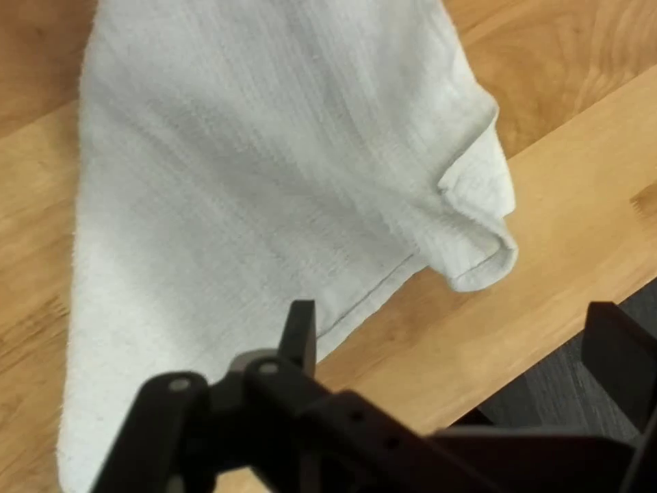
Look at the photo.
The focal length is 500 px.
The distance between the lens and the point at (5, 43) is 0.246 meters.
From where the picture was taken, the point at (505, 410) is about 1.482 meters away.
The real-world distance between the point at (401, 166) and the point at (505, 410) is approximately 1.390 meters.
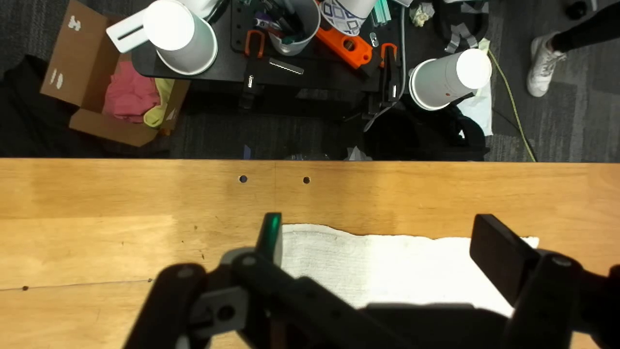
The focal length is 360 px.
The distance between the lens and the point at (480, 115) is 1.440 meters.
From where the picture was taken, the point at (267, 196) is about 0.450 meters away.
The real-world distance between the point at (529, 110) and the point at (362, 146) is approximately 0.786 meters.
